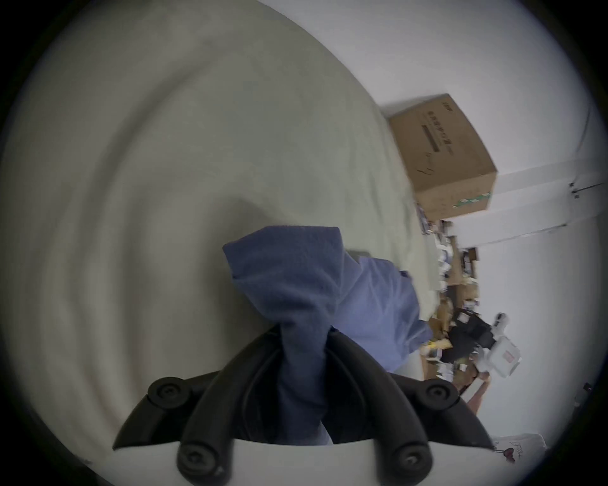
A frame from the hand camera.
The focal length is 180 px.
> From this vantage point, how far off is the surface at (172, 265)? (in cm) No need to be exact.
9 centimeters
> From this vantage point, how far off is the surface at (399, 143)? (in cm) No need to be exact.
86 centimeters
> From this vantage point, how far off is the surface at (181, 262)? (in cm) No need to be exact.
10 centimeters
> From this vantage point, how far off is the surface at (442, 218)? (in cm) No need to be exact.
102 centimeters
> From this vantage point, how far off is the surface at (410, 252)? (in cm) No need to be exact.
48 centimeters
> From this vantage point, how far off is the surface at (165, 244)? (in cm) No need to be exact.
9 centimeters
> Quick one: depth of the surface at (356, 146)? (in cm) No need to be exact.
33 centimeters
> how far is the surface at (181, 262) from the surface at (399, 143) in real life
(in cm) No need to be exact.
117 centimeters
